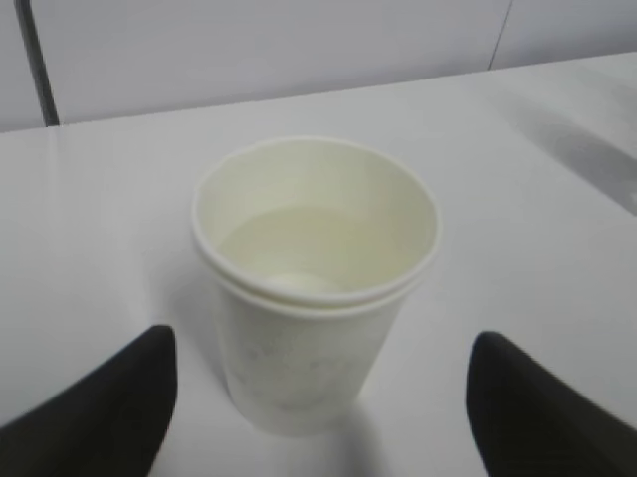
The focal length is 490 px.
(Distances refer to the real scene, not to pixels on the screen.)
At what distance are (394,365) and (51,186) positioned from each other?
0.690 ft

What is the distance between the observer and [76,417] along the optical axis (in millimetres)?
78

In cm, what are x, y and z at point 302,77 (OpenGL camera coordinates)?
(-1.4, 12.0, -40.5)

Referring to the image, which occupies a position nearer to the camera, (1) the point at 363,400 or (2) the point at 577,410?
(2) the point at 577,410

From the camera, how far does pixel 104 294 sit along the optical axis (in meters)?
0.221

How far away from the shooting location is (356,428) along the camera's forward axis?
0.184 metres

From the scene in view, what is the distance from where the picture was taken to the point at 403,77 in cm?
45.6

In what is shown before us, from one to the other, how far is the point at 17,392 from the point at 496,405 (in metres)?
0.169

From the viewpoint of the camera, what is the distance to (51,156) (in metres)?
0.299

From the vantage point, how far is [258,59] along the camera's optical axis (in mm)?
377

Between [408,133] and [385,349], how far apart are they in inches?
7.94

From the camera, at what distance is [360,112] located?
15.28 inches

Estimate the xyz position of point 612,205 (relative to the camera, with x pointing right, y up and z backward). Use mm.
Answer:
(192, 11, -322)

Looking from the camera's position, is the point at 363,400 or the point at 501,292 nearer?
the point at 363,400

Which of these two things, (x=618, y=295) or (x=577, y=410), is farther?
(x=618, y=295)

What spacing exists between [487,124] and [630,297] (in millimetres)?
185

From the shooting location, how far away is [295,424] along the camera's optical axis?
17.3 cm

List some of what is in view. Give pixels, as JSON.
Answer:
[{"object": "paper cup", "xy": [315, 287]}]
